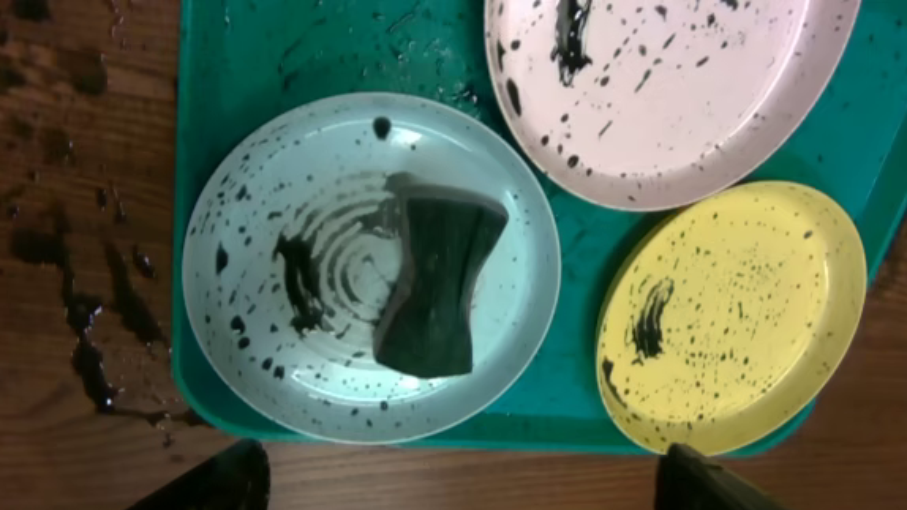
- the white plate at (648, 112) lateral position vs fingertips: Right 3.8 in
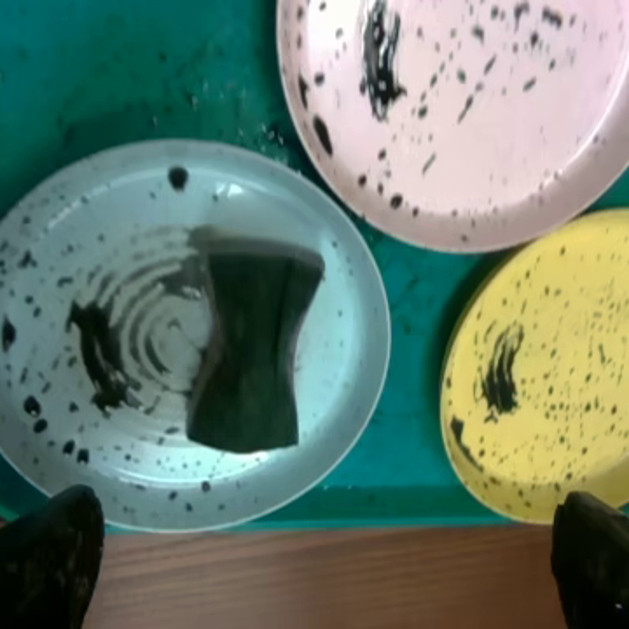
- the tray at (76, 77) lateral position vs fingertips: Left 4.0 in
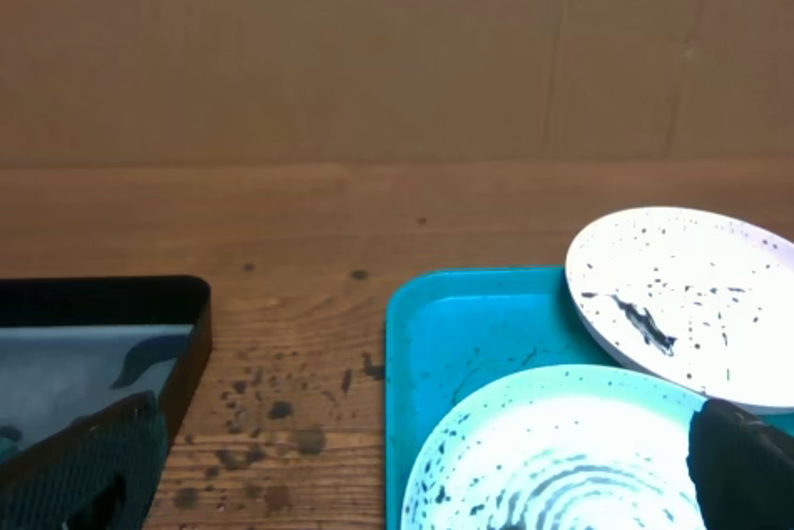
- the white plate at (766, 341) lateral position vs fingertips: Right 8.4 in
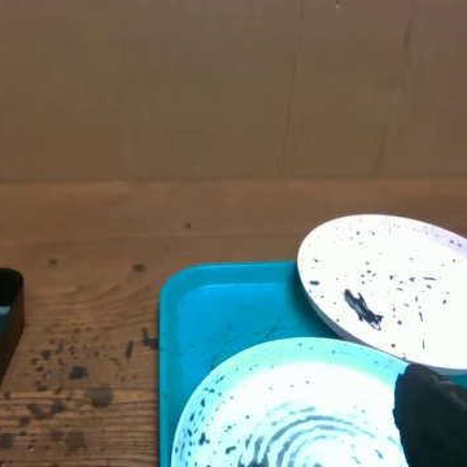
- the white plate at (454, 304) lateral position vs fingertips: Right 8.7 in
